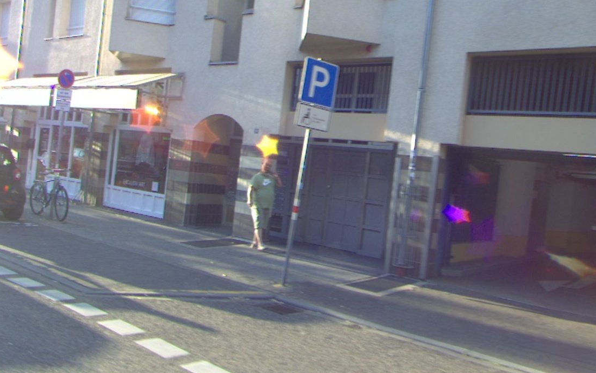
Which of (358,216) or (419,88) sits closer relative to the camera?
(419,88)

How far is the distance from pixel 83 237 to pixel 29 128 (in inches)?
407

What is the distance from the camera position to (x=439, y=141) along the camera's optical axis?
29.4 feet

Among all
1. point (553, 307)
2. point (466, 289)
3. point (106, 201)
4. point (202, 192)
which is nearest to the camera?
point (553, 307)

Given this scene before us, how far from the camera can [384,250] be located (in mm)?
11148

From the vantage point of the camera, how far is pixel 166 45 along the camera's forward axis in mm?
14022

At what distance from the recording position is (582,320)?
716 cm

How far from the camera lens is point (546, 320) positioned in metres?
6.96

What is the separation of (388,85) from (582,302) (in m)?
5.55

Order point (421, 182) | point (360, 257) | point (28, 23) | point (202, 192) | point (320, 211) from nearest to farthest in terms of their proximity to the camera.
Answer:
point (421, 182) → point (360, 257) → point (320, 211) → point (202, 192) → point (28, 23)

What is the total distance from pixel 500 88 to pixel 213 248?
6.25 m

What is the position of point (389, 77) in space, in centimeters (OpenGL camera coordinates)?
(196, 223, -1130)

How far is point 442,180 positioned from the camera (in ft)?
29.8

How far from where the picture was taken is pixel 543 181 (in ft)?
49.3

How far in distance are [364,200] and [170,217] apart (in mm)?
5033

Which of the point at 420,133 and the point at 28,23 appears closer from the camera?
the point at 420,133

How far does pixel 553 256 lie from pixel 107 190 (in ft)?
42.3

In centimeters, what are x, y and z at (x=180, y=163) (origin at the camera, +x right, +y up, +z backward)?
(-286, 55, -1338)

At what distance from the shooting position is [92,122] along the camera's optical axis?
1603cm

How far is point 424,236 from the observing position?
29.6 ft

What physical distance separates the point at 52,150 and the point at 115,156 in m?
3.79

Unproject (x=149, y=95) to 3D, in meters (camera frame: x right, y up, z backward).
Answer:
(-3.69, 2.19, -13.63)

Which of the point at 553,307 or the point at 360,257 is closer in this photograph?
the point at 553,307
